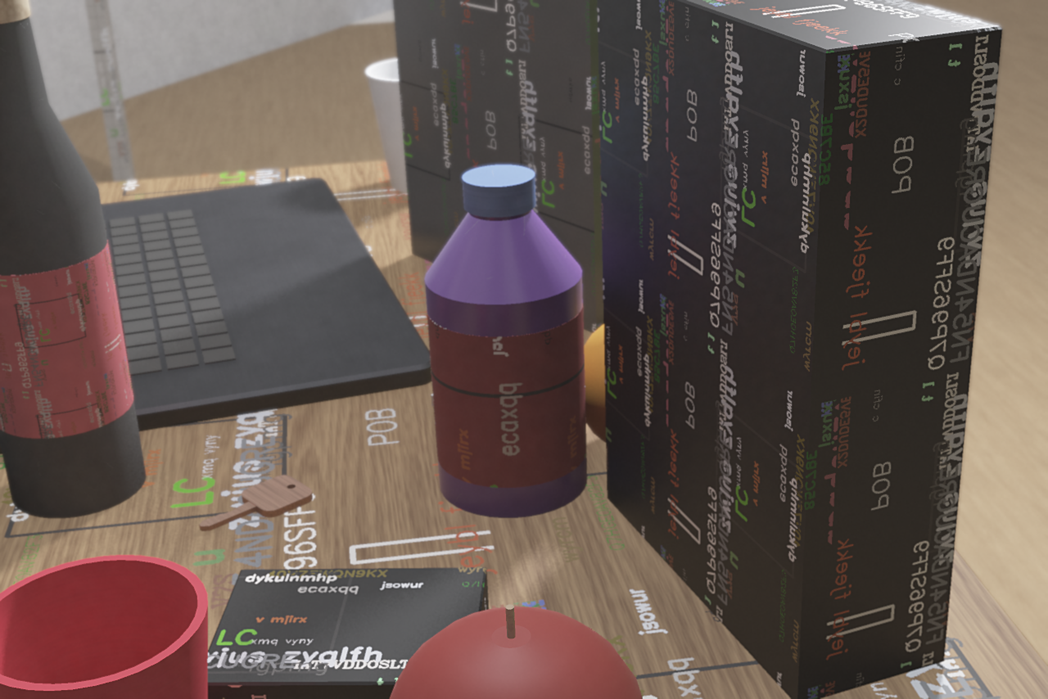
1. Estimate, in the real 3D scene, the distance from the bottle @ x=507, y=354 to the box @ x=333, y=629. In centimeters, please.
approx. 14.3 cm
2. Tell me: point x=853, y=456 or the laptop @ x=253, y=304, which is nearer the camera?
point x=853, y=456
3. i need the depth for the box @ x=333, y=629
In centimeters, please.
approx. 51.2 cm
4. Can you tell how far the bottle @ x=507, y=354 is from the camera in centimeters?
approx. 60.0 cm
